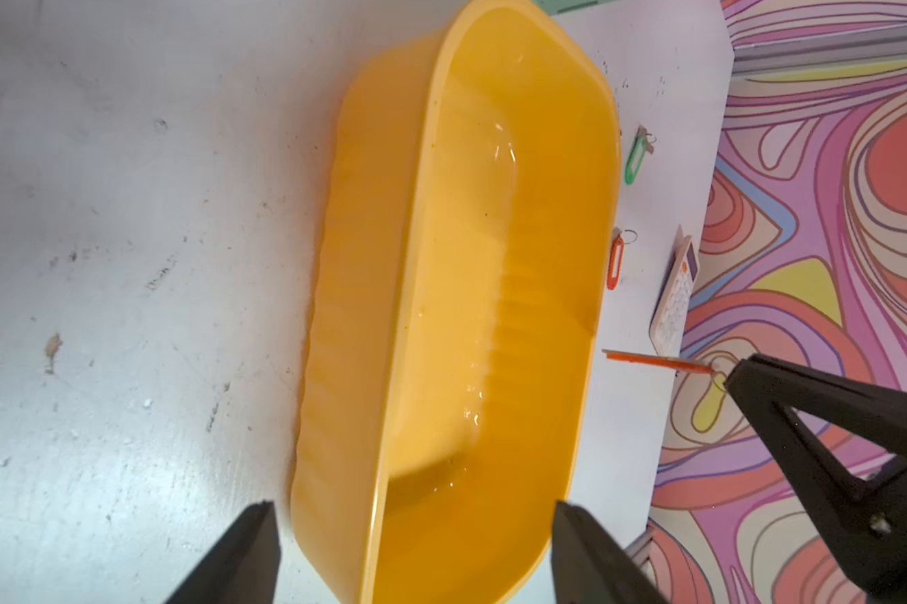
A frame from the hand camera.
From the wrist cam's point of view, where is the glossy yellow plastic tray at column 475, row 169 relative to the gripper's aim, horizontally and vertically? Round it.

Right 0.04 m; up 0.02 m.

Robot, how far forward along the approach axis is the glossy yellow plastic tray at column 475, row 169 from your fingertips? Round it.

0.20 m.

